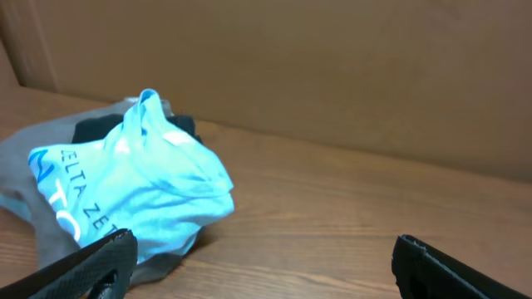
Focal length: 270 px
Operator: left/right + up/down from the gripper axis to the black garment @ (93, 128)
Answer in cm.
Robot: Move 24.8 cm left and 6.9 cm down.
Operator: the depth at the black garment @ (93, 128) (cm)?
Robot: I'd say 38.3 cm.
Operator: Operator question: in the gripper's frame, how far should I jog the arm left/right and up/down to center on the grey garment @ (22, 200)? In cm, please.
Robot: It's 30.5 cm left and 13.2 cm down.
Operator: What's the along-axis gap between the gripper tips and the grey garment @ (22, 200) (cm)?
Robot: It's 20.1 cm.
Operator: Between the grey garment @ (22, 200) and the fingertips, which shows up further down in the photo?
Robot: In the photo, the fingertips appear further down.
